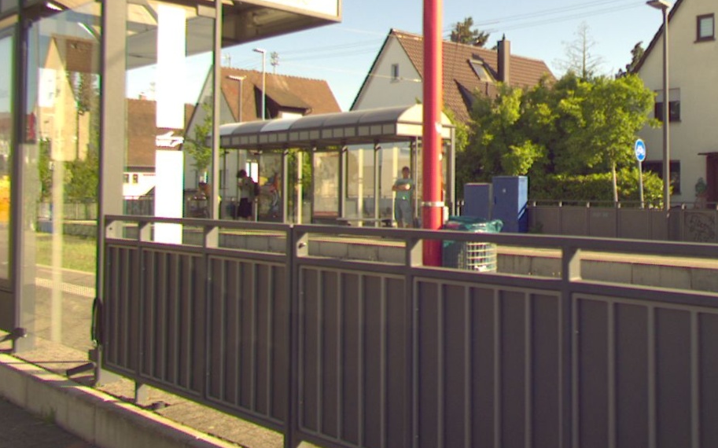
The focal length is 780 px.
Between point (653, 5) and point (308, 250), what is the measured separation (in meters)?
9.01

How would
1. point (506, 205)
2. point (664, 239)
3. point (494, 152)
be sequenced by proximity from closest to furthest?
1. point (664, 239)
2. point (506, 205)
3. point (494, 152)

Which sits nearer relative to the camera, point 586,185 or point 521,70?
point 586,185

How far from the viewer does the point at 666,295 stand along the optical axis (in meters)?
9.79

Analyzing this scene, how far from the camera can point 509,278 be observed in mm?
13190

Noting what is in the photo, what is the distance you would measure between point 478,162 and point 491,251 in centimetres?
1721

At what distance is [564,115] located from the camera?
28.0 meters

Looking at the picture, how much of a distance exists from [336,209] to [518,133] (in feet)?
31.6

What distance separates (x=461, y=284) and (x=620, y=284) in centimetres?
250

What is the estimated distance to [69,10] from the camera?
6.09 metres

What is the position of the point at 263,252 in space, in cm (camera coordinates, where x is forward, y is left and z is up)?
(1946, 218, -64)

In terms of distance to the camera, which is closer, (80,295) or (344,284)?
(80,295)

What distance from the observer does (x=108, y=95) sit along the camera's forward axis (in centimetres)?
488

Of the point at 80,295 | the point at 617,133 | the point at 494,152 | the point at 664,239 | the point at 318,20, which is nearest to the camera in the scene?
the point at 318,20

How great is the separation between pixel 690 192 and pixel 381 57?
63.9 feet

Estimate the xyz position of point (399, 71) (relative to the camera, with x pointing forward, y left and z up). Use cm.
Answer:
(4130, -215, 779)

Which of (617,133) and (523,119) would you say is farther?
(523,119)

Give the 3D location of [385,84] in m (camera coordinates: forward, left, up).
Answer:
(42.14, -1.47, 7.29)

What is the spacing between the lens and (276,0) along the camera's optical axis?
5523mm

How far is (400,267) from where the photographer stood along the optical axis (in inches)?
614

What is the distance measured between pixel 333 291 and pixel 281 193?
42.3 feet

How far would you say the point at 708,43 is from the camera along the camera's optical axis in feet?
90.6

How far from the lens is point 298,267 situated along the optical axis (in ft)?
48.6
